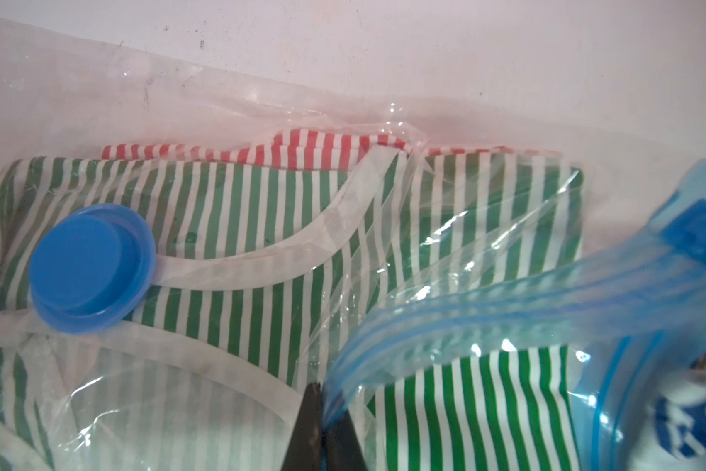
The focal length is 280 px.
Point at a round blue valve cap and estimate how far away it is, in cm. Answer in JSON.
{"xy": [91, 262], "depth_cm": 11.2}
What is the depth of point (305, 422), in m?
0.075
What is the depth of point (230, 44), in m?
0.192
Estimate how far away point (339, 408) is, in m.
0.080
